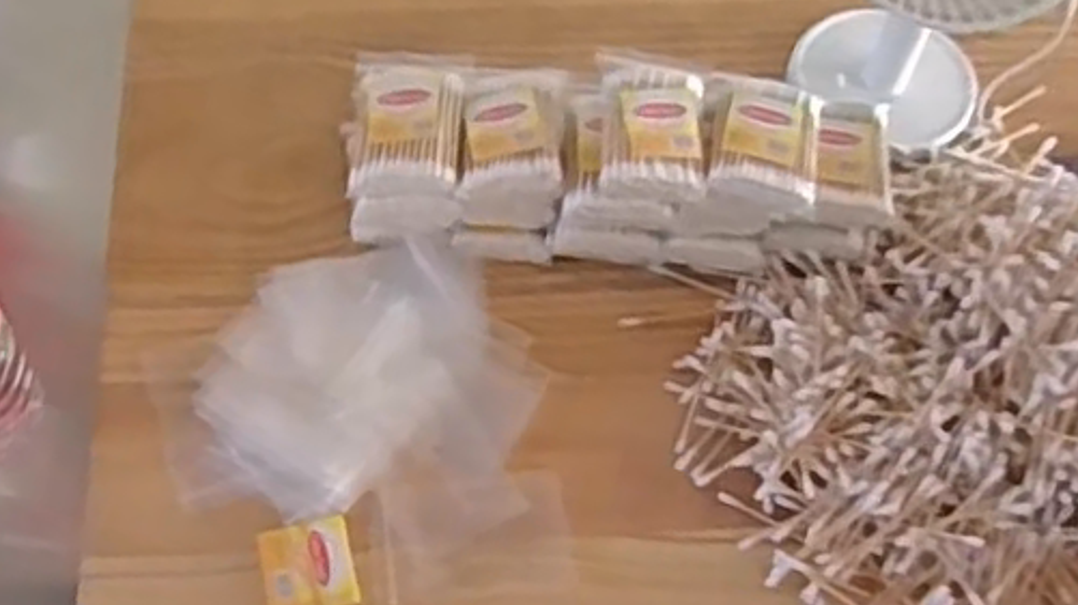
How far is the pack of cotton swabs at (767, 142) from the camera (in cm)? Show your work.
Edges: (764, 80), (764, 220)
Real span ≈ 7.6 cm
Span in pixels = 220 - 80 = 140 px
Focal length ≈ 1200 px
Depth = focal length × real span / span in pixels = 1200 × 7.6 / 140 = 65.1 cm
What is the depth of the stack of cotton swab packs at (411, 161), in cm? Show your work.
Edges: (404, 55), (394, 241)
Real span ≈ 10.5 cm
Span in pixels = √((404 - 394)² + (241 - 55)²) = 186 px
Depth = focal length × real span / span in pixels = 1200 × 10.5 / 186 = 67.7 cm
